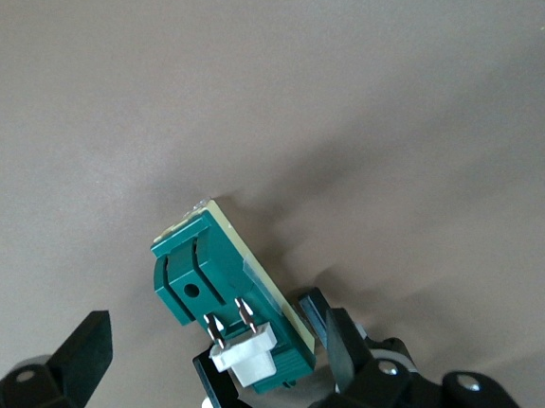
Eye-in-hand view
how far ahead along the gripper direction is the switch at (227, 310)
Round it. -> about 4 cm
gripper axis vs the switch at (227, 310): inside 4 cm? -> yes
